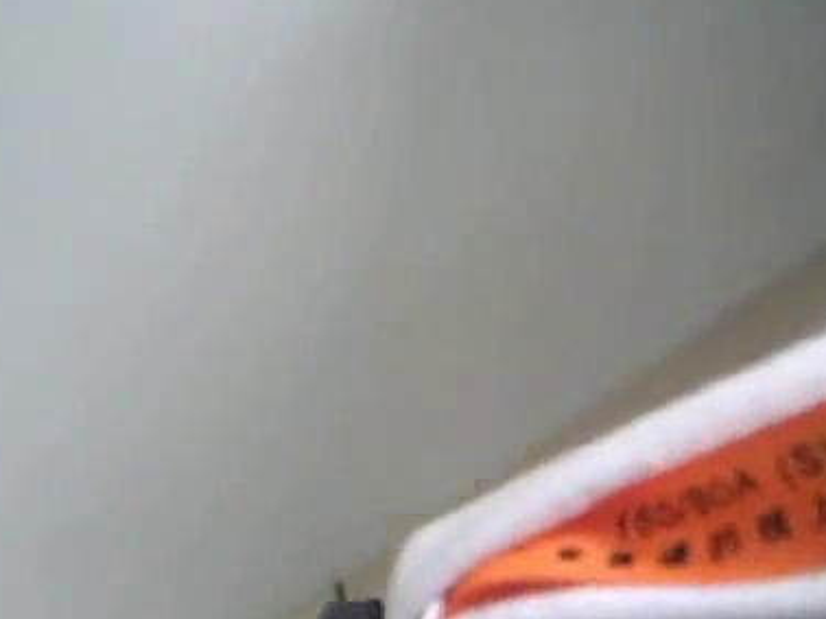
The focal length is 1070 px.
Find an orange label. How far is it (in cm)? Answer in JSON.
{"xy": [750, 499], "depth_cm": 9.9}
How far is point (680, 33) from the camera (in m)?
0.53
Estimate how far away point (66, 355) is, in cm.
60.5
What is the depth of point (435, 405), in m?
0.66
